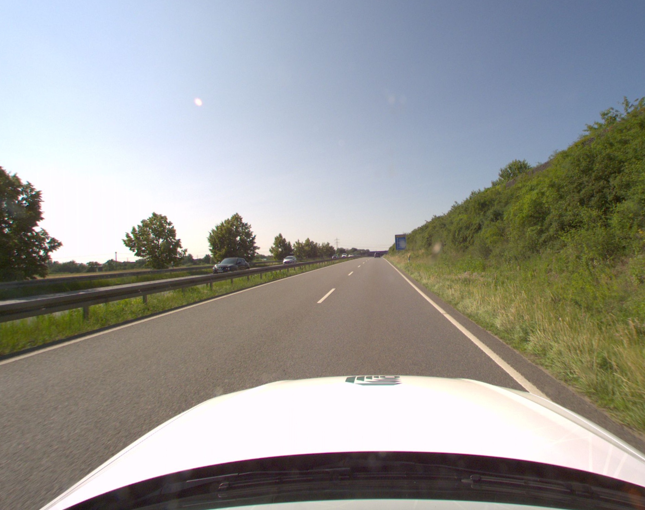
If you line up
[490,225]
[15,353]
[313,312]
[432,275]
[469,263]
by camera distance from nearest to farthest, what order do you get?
[15,353], [313,312], [432,275], [469,263], [490,225]

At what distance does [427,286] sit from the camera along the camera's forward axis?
13.4 m

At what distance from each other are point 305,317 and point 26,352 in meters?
4.78

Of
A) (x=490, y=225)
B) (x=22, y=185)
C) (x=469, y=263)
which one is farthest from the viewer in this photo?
(x=22, y=185)

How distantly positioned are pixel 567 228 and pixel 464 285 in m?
5.32

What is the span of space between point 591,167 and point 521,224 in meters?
3.86

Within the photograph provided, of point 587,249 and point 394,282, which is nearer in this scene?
point 587,249

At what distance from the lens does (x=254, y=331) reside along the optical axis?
22.3 ft

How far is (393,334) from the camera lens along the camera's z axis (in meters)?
6.12

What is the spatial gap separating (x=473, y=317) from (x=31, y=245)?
24.0 meters

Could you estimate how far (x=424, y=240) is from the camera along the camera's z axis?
4373 cm

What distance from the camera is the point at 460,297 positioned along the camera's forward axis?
902 centimetres

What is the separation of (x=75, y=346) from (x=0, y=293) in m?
16.1

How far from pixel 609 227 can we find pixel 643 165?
2.25 meters

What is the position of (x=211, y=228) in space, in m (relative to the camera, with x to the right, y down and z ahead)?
(-15.51, -3.79, 50.51)

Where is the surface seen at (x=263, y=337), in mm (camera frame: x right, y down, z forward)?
(-1024, 1471, 6259)

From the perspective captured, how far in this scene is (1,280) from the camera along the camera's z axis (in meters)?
20.2

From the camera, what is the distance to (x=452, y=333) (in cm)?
596

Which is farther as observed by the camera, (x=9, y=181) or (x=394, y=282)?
(x=9, y=181)

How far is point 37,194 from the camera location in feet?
72.1

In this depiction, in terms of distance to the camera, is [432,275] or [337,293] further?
[432,275]

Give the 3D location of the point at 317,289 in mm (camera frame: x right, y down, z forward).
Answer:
(-109, 1414, 13776)

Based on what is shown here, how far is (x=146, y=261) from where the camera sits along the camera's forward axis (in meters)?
36.3
